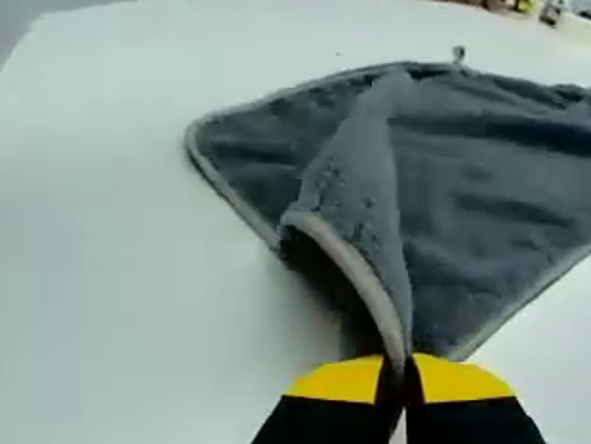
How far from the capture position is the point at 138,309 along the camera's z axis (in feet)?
0.596

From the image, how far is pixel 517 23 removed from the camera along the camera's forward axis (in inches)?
42.44

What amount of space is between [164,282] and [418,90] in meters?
0.314

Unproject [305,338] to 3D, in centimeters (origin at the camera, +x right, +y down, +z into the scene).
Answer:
(0.3, 5.2, 17.6)

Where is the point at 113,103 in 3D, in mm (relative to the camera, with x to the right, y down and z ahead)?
(-183, -106, 355)

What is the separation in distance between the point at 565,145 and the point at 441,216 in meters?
0.189

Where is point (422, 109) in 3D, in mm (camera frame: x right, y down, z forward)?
(111, -100, 337)

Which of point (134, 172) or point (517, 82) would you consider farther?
point (517, 82)

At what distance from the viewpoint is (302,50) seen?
20.40 inches

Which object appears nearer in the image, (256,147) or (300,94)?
(256,147)

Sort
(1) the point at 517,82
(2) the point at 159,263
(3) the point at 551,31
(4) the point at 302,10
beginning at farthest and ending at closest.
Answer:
(3) the point at 551,31 > (4) the point at 302,10 > (1) the point at 517,82 > (2) the point at 159,263

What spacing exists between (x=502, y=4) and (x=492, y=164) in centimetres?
138.4

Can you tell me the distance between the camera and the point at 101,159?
0.278m

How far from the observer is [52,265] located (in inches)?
7.71

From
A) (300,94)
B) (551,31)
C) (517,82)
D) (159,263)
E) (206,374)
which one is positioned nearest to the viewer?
(206,374)

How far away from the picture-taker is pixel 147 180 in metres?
0.262

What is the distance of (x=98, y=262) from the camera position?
0.202 m

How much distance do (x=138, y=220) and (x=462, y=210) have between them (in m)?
0.199

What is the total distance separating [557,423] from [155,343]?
0.583 feet

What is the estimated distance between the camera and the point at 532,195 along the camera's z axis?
0.247 metres

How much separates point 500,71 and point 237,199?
50.8 cm

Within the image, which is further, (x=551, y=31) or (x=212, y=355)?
(x=551, y=31)

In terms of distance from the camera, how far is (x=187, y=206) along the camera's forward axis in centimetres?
24.3
